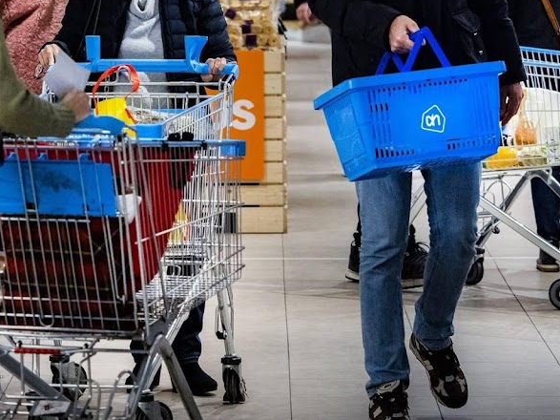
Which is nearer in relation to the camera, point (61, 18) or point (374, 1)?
point (374, 1)

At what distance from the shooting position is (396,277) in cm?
437

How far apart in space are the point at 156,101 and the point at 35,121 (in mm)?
1644

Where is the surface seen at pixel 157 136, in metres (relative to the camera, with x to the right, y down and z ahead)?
(-0.33, -0.20, 3.72)

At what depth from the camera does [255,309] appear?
6.18 metres

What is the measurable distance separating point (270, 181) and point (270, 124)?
325 millimetres

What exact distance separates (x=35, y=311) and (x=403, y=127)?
1.12 m

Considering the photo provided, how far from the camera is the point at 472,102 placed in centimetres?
386

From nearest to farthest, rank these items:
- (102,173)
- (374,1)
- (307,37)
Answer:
(102,173) < (374,1) < (307,37)

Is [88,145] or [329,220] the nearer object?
[88,145]

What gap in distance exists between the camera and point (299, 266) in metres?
7.04

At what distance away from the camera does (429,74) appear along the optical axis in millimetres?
3811

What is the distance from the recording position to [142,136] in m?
3.71

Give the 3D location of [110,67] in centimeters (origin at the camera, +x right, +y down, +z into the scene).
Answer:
(-57, -48, 466)

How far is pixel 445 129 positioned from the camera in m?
3.86

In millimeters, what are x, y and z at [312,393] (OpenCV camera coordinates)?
(116, 657, 4955)

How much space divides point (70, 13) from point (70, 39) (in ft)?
0.31

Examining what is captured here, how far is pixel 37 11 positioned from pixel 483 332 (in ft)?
8.68

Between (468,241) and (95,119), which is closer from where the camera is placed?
(95,119)

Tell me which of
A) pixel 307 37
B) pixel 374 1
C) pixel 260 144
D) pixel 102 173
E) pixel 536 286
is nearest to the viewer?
pixel 102 173

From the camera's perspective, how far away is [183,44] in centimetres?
505

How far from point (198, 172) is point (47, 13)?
3.02m

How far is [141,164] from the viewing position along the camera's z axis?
11.2ft
